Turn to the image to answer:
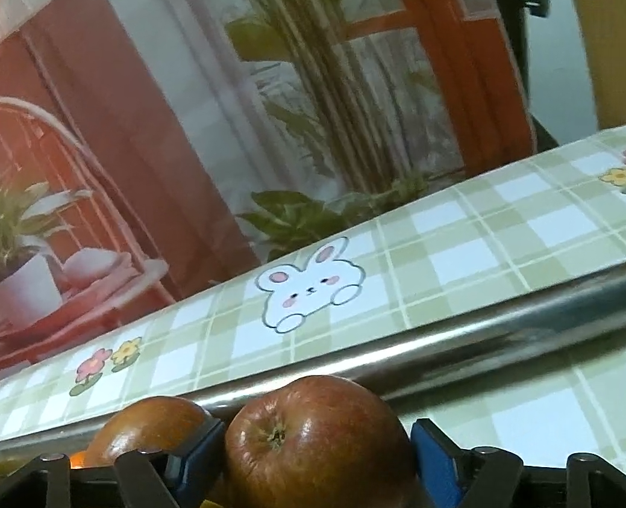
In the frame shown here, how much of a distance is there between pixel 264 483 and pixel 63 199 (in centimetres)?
51.9

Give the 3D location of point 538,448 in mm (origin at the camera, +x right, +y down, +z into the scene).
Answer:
(85, 70, 142)

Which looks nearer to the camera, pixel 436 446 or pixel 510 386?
pixel 436 446

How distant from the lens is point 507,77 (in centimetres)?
48.2

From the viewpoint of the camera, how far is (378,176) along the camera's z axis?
53.5 centimetres

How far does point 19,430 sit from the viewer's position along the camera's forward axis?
0.312 m

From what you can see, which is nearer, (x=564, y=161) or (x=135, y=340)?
(x=564, y=161)

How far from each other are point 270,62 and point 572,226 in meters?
0.357

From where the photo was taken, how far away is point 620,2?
0.876 feet

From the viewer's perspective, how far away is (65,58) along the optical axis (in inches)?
16.78

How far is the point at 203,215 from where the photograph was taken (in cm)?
54.9

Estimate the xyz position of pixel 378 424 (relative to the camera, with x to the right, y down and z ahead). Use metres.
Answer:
(0.018, 0.047, 0.119)

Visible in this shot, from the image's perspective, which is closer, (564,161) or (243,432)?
(243,432)

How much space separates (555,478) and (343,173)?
0.479 metres

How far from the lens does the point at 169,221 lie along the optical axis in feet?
1.793

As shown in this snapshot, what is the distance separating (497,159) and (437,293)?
1.171 feet

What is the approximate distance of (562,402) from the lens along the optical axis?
0.498 feet

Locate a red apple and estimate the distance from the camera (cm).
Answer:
(318,469), 10.7 cm
